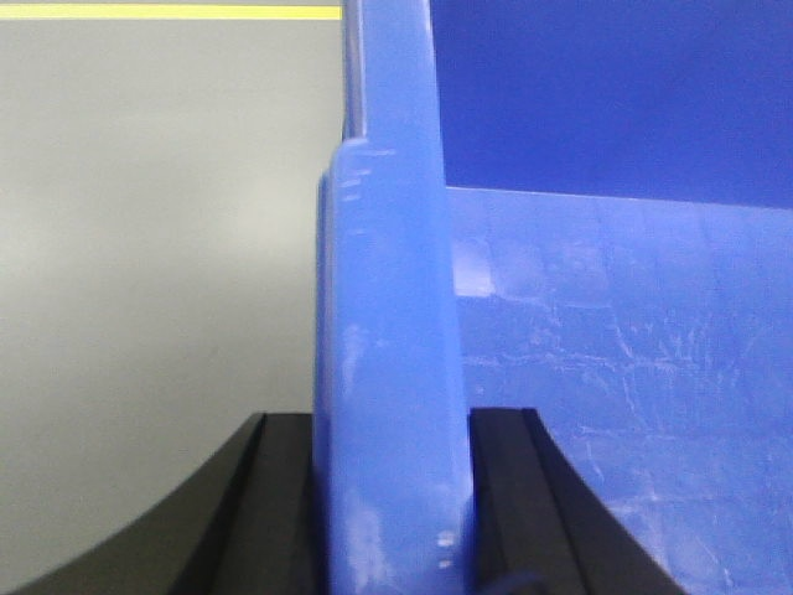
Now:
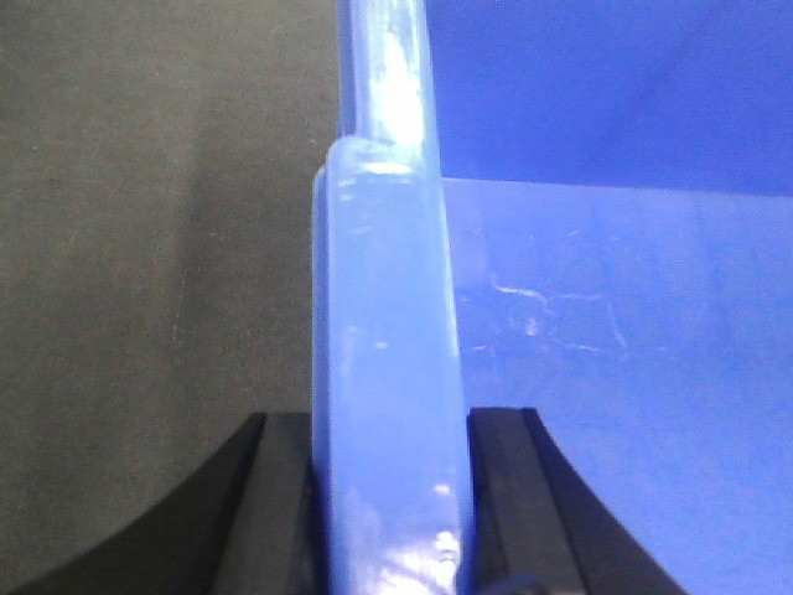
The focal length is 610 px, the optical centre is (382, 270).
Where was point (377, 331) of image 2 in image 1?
moved
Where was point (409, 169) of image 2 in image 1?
moved
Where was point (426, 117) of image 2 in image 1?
moved
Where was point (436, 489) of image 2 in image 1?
moved
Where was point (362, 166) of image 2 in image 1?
moved
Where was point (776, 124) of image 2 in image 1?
[748, 139]
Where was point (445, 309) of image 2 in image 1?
moved
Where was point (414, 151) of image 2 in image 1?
moved
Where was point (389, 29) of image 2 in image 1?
moved
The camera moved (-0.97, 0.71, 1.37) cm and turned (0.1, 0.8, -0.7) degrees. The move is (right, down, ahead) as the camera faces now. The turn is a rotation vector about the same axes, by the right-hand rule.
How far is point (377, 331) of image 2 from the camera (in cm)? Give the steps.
Same point in image 1: it moved, so can't triangulate
Depth: about 9.8 cm
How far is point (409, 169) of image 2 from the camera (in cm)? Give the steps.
Same point in image 1: it moved, so can't triangulate
Depth: about 11.1 cm
